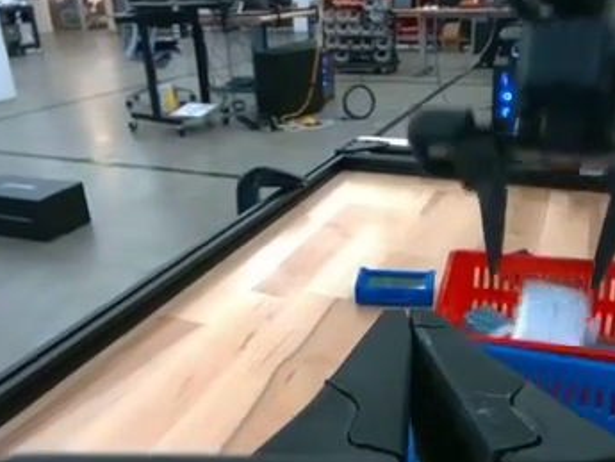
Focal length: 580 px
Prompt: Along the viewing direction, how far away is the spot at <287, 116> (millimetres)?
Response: It's roughly 4665 millimetres from the lens.

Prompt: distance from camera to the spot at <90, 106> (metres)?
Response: Roughly 5.477 metres.

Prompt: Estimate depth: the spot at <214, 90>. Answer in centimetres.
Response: Depth: 512.3 centimetres.

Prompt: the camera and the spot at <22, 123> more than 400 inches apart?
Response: No.

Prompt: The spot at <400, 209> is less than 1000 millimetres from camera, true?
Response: Yes.

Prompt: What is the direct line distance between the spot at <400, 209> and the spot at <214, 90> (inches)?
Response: Somewhere around 186.3 inches.

